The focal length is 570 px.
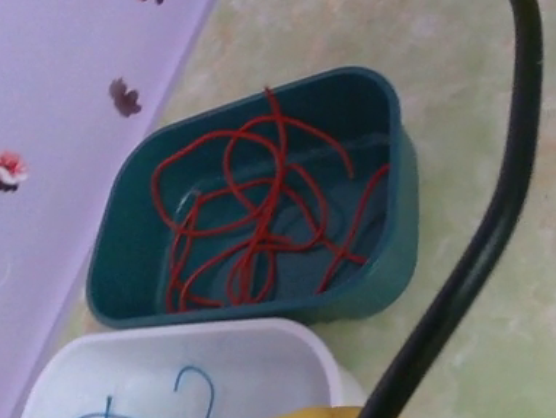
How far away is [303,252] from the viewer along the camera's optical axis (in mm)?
406

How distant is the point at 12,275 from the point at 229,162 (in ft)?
0.76

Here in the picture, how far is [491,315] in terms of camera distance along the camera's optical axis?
312mm

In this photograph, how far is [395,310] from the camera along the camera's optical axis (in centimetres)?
34.8

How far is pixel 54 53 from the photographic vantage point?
1.822 ft

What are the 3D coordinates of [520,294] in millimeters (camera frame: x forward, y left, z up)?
(308, -135, -48)

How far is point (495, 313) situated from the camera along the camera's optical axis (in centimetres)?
31.1

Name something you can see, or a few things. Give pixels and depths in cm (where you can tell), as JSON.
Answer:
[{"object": "black cable", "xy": [518, 149]}, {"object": "teal bin", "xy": [392, 267], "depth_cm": 31.3}, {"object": "red cable", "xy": [255, 207]}]

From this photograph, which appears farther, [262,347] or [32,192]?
[32,192]

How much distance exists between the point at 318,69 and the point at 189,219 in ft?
0.55

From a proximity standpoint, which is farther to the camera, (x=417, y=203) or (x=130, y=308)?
(x=130, y=308)

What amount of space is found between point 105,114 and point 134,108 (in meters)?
0.04

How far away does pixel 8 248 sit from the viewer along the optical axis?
53.1cm

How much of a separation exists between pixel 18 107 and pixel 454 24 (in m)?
0.38

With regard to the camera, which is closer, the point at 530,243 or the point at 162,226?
the point at 530,243

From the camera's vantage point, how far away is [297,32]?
53.6 centimetres

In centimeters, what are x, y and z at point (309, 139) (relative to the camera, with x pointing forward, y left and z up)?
(43.1, -2.4, 5.2)

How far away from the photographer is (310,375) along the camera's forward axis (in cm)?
34.8
